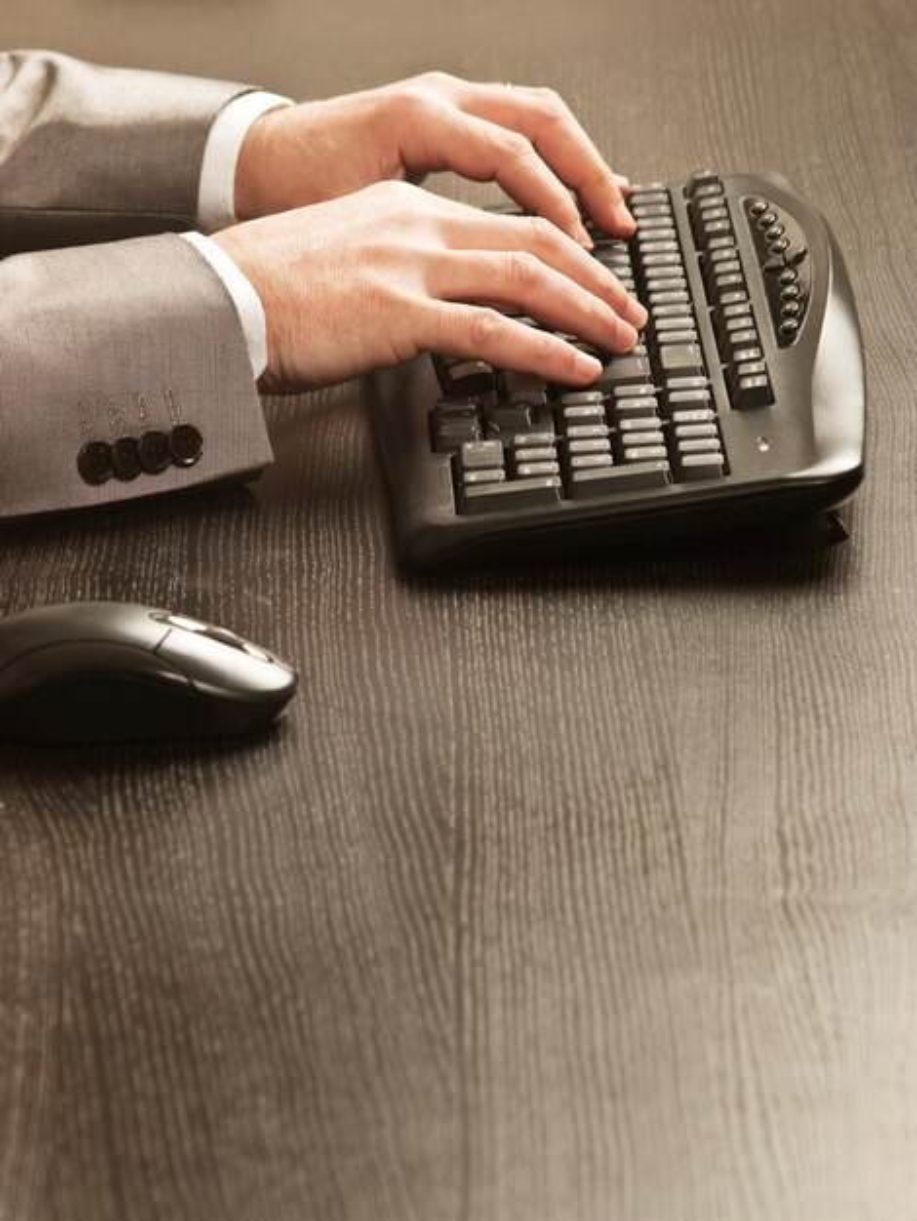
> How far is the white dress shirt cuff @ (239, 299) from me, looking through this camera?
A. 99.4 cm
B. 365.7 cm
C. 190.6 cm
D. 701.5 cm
A. 99.4 cm
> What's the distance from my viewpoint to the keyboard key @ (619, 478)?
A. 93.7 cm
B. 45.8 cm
A. 93.7 cm
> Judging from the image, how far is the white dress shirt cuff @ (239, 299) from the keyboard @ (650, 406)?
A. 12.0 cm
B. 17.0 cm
B. 17.0 cm
